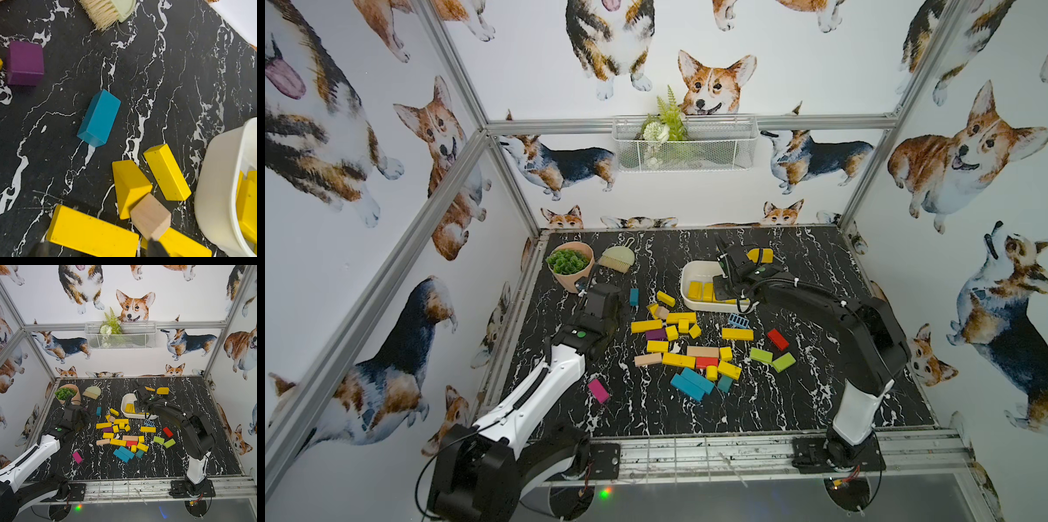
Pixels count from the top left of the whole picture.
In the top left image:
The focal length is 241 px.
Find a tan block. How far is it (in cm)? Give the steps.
Location: (149, 218)
Endpoints: (138, 230), (163, 205)
Apparent span = √((163 − 138)² + (230 − 205)²) = 35 px
Real span ≈ 3.3 cm
Depth = focal length × real span / apparent span = 241 × 3.3 / 35 = 22.7 cm
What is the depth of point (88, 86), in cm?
27.7
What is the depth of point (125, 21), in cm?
32.8
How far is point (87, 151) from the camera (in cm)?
25.7
